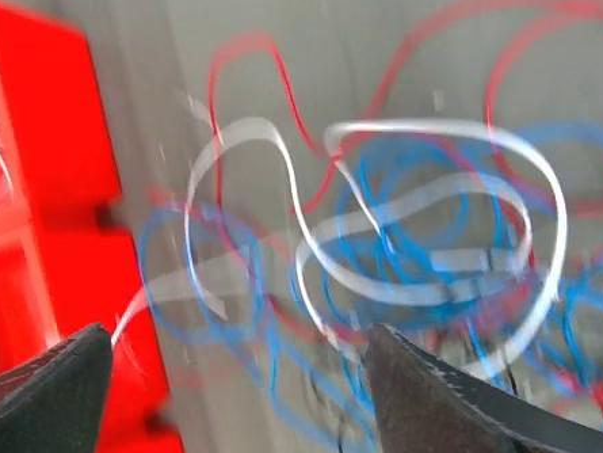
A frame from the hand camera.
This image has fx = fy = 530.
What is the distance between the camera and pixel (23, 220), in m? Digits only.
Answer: 0.231
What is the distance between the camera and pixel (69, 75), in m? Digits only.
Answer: 0.285
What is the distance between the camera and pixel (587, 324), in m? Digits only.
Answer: 0.222
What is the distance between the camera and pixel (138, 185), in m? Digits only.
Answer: 0.301
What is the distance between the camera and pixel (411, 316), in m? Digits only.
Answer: 0.248
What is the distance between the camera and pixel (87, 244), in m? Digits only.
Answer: 0.264
